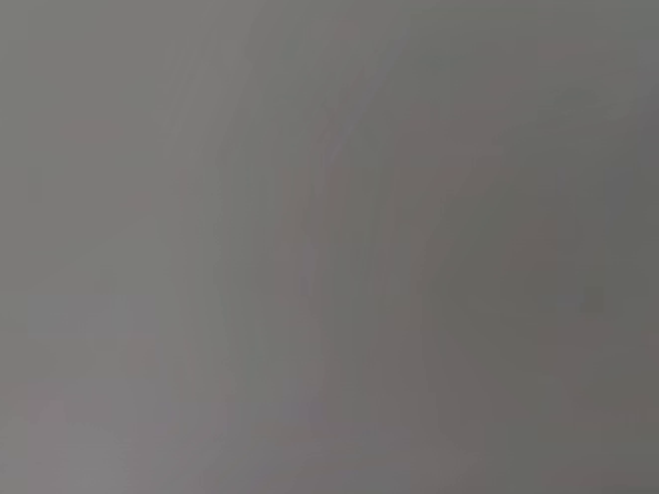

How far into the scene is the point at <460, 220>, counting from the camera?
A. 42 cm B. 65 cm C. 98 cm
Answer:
A
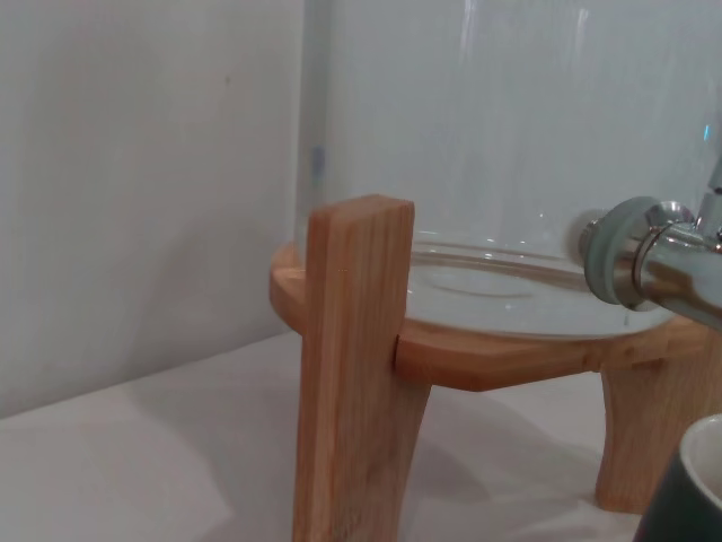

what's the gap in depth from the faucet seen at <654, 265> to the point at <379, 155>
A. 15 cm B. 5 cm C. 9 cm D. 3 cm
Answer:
D
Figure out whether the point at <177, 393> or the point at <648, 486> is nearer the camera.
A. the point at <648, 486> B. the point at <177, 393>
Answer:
A
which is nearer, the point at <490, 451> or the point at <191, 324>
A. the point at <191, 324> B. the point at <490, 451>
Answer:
B
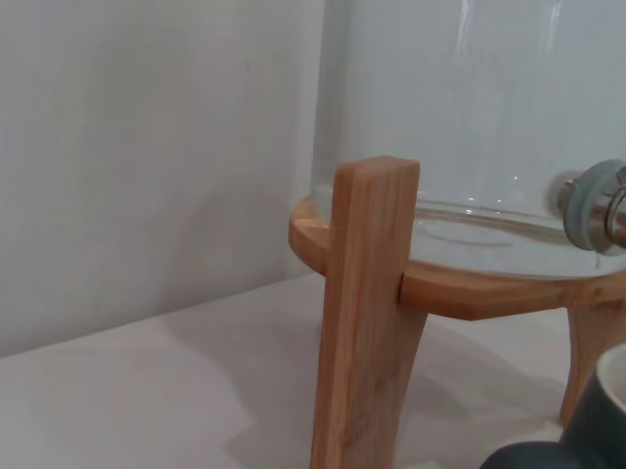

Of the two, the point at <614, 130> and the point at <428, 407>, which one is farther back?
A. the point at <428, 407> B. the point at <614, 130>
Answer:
A
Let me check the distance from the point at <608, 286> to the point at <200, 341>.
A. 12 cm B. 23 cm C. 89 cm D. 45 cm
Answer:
B
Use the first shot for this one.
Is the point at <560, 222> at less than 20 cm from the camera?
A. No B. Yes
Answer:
A
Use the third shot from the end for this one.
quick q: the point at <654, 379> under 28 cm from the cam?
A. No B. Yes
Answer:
A
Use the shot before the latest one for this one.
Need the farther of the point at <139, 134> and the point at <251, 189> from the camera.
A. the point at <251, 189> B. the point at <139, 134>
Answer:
A
